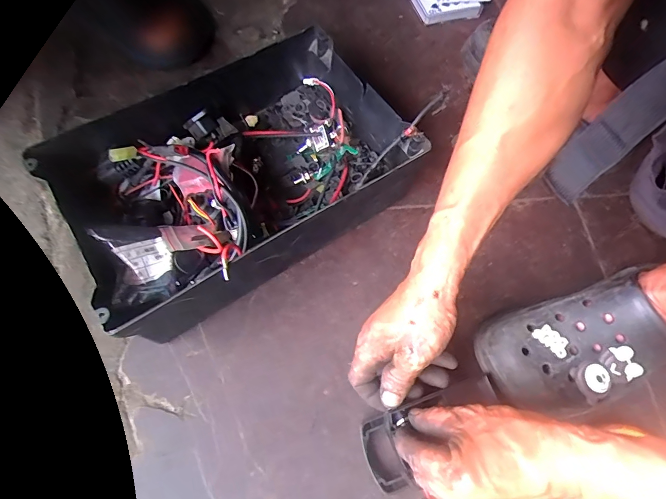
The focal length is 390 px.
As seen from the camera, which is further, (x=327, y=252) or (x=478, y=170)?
(x=327, y=252)

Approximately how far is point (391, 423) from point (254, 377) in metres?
0.13

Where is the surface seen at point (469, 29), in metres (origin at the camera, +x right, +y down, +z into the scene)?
(0.194, -0.312, 0.555)

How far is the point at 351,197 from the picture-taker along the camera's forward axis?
0.36m

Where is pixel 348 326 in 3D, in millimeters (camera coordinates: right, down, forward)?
(16, 77, 394)

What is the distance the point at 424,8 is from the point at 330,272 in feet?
1.35

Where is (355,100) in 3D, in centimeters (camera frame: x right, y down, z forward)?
(2.5, -16.6, 43.7)

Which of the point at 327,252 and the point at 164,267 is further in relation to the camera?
the point at 327,252

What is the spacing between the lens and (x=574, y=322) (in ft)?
1.12

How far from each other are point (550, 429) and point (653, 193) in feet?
0.55

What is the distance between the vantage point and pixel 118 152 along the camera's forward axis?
35.1 centimetres

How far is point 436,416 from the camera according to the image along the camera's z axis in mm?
306

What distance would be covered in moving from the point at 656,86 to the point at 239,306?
1.191 ft

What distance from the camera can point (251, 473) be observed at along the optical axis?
341 mm

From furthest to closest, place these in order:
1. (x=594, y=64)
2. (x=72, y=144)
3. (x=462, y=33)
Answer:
(x=462, y=33)
(x=72, y=144)
(x=594, y=64)

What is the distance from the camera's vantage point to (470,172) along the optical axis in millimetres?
296

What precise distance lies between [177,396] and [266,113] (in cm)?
34.3

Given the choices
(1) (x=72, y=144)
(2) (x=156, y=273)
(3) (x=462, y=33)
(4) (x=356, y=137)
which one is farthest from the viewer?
(3) (x=462, y=33)

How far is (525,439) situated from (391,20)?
0.55 m

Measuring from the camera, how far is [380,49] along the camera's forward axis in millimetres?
547

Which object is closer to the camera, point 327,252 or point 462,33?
point 327,252

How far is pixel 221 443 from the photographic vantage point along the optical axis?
348mm

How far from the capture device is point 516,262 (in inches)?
17.11
